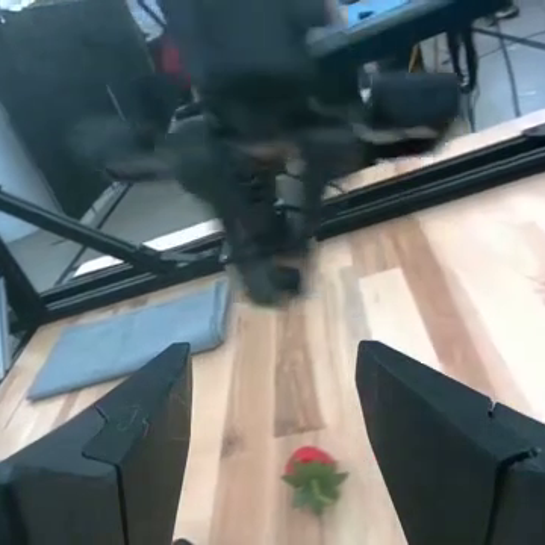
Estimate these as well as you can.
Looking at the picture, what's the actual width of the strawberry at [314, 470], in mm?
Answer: around 35 millimetres
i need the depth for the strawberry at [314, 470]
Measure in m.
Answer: around 0.302 metres
